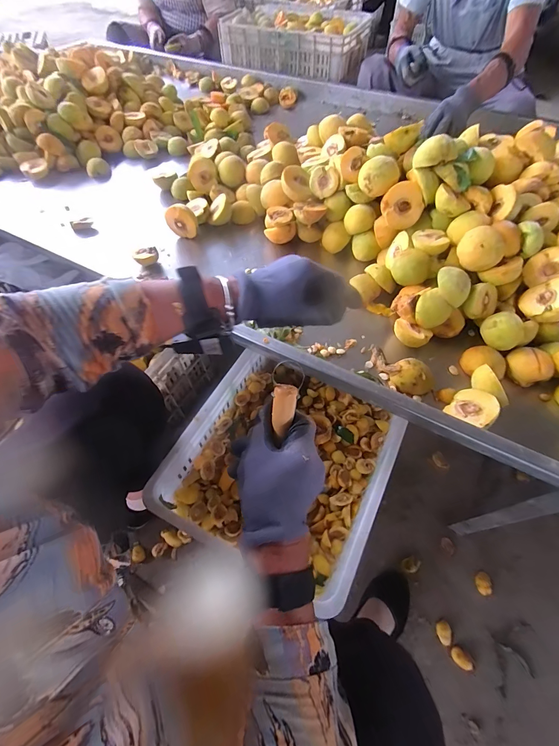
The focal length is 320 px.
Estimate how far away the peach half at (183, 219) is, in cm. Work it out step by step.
Edge pixels: (181, 204), (181, 238)
True size ≈ 7.6 cm
Apparent size = 238 - 204 = 34 px
Distance from the camera = focal length * true size / apparent size = 320 * 7.6 / 34 = 71.5 cm
